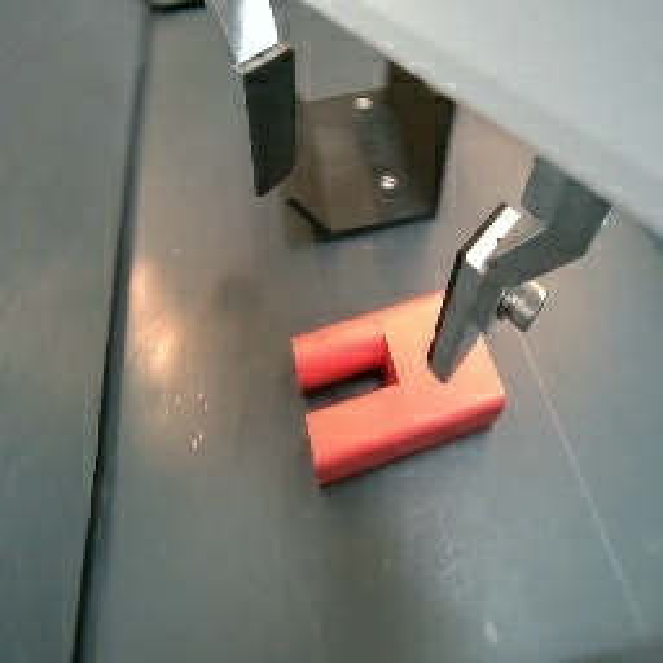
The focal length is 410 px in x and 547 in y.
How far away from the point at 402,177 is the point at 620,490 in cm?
19.8

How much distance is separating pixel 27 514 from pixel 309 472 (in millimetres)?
132

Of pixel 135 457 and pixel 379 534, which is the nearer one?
pixel 379 534

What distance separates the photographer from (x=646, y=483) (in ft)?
0.673

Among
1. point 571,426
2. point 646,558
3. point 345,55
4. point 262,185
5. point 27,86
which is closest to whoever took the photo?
point 262,185

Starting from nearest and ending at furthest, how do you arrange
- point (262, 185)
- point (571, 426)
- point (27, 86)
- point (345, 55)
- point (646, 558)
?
point (262, 185) < point (646, 558) < point (571, 426) < point (27, 86) < point (345, 55)

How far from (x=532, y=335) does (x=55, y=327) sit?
279mm

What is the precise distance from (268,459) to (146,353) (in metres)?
0.097

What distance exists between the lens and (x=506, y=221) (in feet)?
0.349

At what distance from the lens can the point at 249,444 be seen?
8.83 inches

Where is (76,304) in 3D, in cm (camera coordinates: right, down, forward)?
(-14.8, -1.3, 24.1)

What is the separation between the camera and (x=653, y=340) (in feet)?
0.789

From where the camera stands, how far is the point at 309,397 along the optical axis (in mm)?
235

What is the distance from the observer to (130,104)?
353 mm

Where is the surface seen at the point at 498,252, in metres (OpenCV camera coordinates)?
(0.045, -0.016, 0.103)

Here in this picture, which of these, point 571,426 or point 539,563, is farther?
point 571,426

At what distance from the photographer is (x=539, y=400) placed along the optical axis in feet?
0.747

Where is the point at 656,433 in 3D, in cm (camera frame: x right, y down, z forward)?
(17.9, 4.0, 21.6)

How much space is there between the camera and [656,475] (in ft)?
0.678

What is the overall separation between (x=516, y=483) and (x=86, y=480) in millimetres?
221

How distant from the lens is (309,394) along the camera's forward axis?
235 mm

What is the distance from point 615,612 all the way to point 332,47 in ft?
1.280
